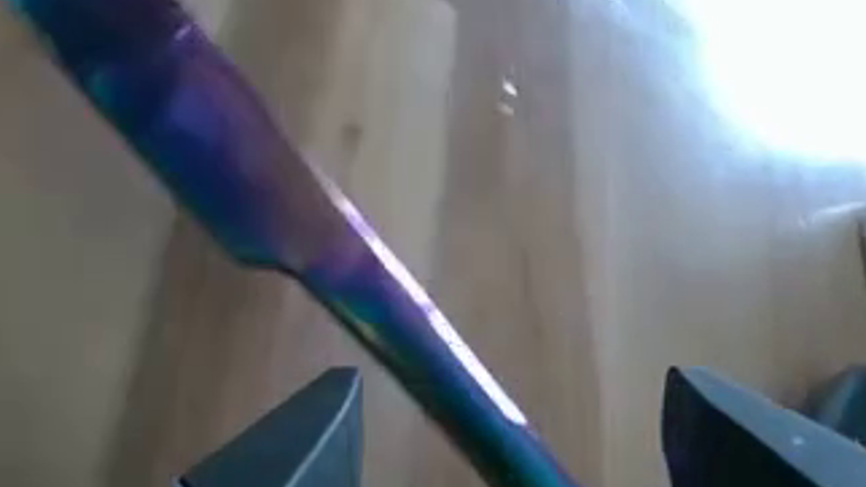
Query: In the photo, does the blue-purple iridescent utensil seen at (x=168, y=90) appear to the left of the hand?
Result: Yes
